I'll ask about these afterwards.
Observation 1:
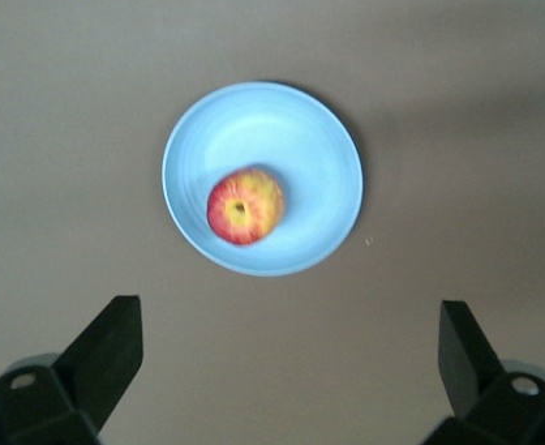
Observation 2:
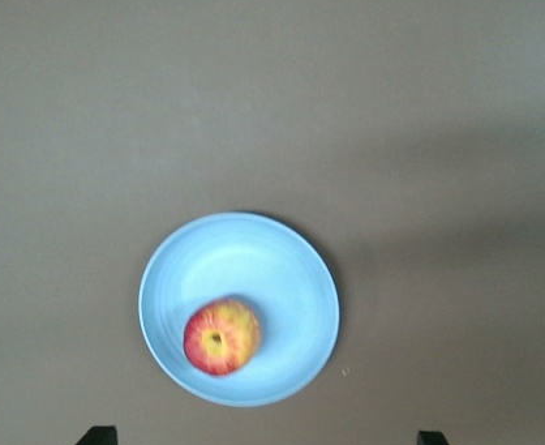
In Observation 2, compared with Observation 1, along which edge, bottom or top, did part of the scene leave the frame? bottom
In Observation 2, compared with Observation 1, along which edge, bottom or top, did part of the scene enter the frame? top
